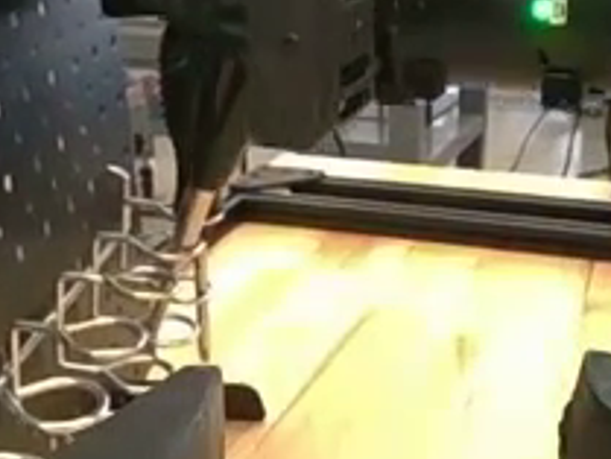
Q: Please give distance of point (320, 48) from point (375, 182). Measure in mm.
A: 569 mm
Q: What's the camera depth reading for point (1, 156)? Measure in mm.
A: 292 mm
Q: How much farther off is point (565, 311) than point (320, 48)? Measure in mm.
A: 371 mm
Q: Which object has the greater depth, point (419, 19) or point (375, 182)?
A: point (375, 182)
